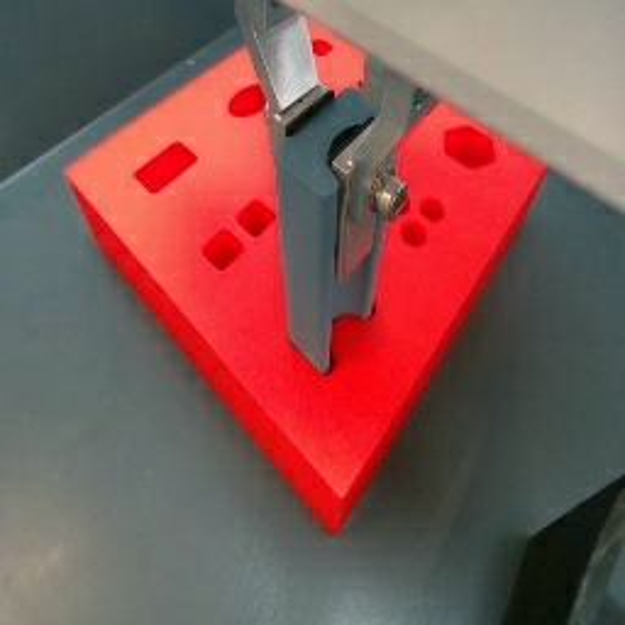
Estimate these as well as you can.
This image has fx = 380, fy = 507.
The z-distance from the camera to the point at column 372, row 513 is 190 mm.
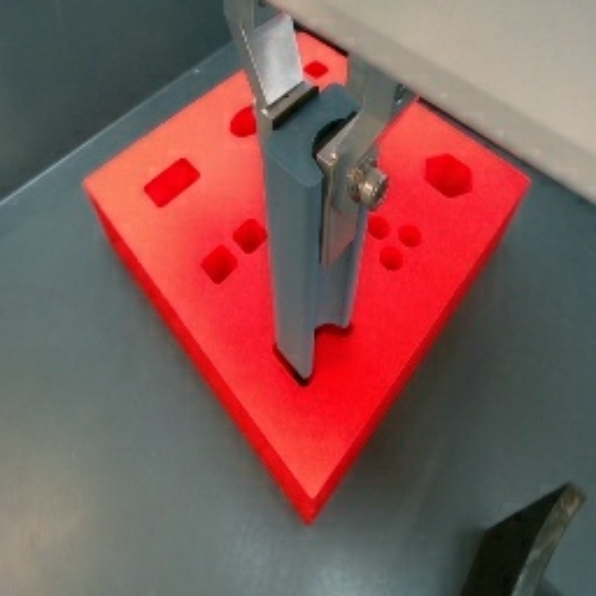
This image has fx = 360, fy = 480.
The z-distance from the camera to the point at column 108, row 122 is 364 mm.
